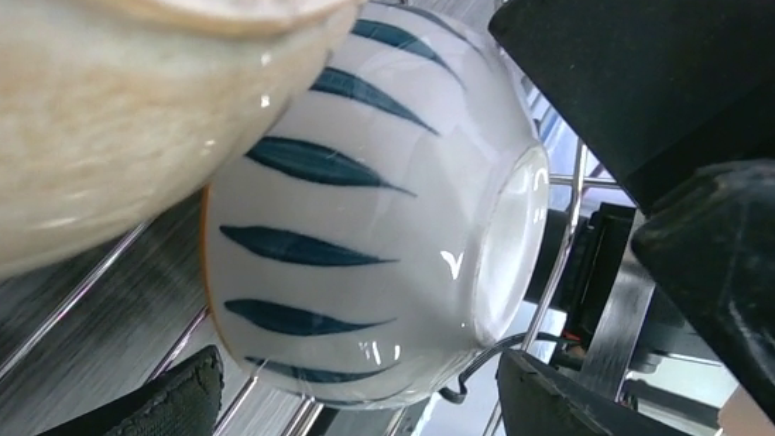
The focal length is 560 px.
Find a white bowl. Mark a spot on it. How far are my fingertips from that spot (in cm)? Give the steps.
Where the fingertips would meet: at (362, 357), depth ≈ 14.9 cm
White bowl: at (376, 230), depth ≈ 10.9 cm
Forward = object depth − fingertip depth = 10.9 − 14.9 = -4.0 cm
Right of the fingertips ≈ 0.3 cm
Down from the fingertips ≈ -3.0 cm
Total distance = √(forward² + right² + down²) = √((-4.0)² + 0.3² + (-3.0)²) = 5.0 cm
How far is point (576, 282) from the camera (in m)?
0.325
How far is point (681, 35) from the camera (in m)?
0.129
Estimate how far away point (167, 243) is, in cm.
14.6
